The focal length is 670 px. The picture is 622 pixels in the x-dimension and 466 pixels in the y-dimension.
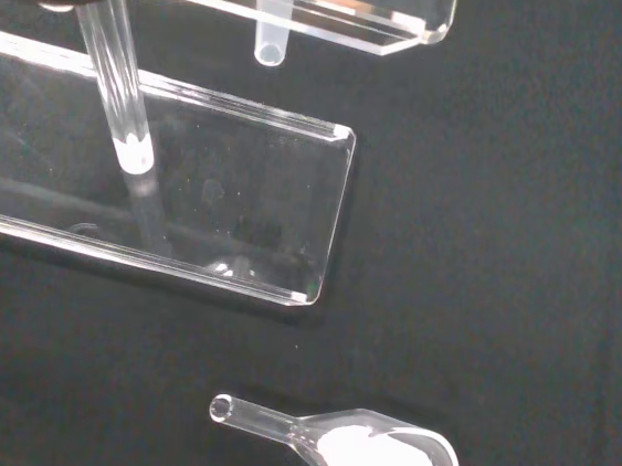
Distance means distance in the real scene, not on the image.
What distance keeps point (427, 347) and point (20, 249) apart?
0.189 metres

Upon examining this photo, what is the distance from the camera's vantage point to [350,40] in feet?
0.484

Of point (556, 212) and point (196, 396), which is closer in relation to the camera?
point (196, 396)

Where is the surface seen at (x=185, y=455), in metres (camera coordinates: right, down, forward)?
(-0.052, 0.093, 0.281)

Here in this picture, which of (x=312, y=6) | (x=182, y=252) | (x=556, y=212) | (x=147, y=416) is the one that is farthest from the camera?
(x=556, y=212)

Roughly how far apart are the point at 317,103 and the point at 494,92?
9.8 cm

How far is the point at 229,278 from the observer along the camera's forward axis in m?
0.310

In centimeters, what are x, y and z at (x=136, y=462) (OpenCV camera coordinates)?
(-7.1, 9.4, 27.7)

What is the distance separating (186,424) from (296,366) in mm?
53

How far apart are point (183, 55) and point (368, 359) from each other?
0.595 feet

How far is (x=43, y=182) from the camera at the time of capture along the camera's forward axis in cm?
31.4

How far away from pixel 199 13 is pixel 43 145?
109mm

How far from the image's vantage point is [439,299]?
1.057 ft

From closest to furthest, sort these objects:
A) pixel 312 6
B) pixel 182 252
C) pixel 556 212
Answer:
1. pixel 312 6
2. pixel 182 252
3. pixel 556 212

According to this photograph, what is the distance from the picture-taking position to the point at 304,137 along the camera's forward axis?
1.124ft

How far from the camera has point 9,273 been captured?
298 mm

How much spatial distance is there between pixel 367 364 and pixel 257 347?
5.0cm

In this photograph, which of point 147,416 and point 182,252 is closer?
point 147,416

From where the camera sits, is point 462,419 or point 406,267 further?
point 406,267

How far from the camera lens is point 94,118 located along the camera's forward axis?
0.330 m

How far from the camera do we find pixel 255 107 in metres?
0.345

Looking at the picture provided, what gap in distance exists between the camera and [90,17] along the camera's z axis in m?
0.217

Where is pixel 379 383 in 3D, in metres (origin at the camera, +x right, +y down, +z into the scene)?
(0.031, 0.068, 0.303)
